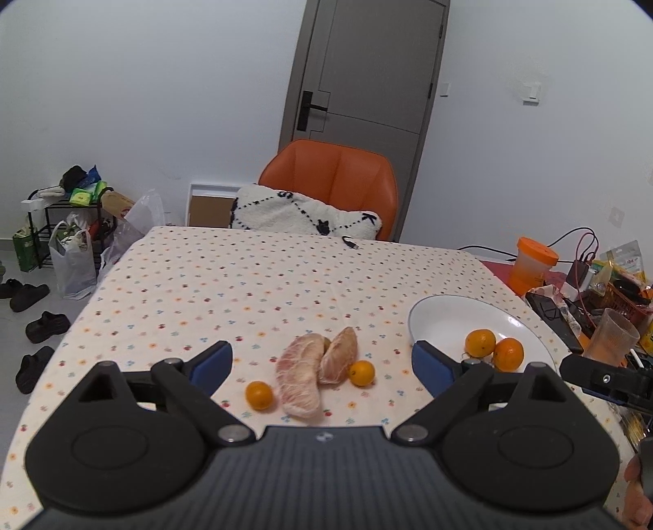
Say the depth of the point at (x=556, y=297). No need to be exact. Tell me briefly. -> Looks like 49 centimeters.
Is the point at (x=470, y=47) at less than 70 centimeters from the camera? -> No
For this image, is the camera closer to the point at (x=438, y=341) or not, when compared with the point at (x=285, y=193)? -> Yes
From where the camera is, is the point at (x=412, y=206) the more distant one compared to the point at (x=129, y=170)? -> Yes
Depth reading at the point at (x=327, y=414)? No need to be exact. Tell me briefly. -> The camera is 24 centimeters from the point at (x=327, y=414).
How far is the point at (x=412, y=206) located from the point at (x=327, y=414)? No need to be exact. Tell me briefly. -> Around 179 centimeters, point to point.
